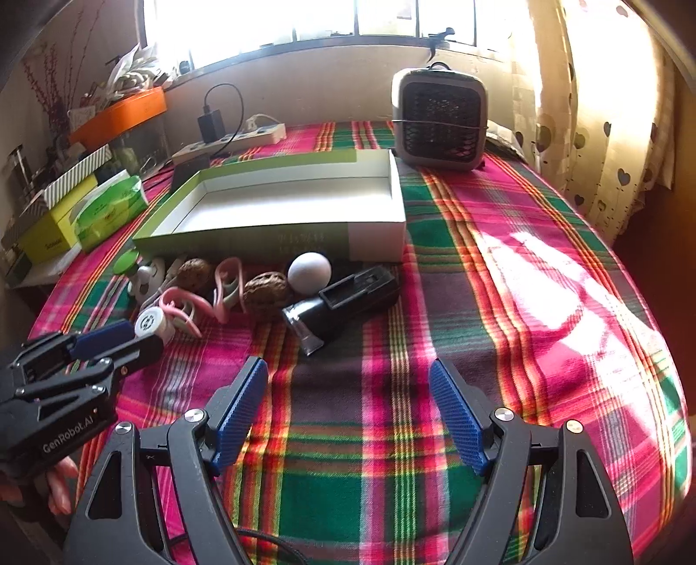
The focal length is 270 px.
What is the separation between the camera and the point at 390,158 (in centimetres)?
24.6

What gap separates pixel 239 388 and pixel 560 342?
0.19 metres

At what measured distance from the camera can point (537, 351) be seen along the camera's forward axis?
0.434ft

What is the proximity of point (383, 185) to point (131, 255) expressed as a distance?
262 mm

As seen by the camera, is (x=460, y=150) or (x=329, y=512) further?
(x=460, y=150)

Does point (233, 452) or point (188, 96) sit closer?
point (233, 452)

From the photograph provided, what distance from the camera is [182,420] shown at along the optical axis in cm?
6.5

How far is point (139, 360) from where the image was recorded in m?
0.12

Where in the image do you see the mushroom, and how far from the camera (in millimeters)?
(127, 263), 175 millimeters

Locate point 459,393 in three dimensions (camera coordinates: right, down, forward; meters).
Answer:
(0.039, 0.035, 0.082)

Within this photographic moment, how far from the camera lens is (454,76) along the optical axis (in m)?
0.21

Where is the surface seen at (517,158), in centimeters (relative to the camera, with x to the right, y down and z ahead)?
(30.5, -23.6, 36.1)

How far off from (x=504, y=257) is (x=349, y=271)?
0.13 m

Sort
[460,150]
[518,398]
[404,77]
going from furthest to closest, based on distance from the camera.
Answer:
[460,150] → [404,77] → [518,398]

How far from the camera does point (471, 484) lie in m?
0.09

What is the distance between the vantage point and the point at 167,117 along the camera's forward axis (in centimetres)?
48.1

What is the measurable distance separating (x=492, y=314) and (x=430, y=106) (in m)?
0.25

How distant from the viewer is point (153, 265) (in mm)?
181
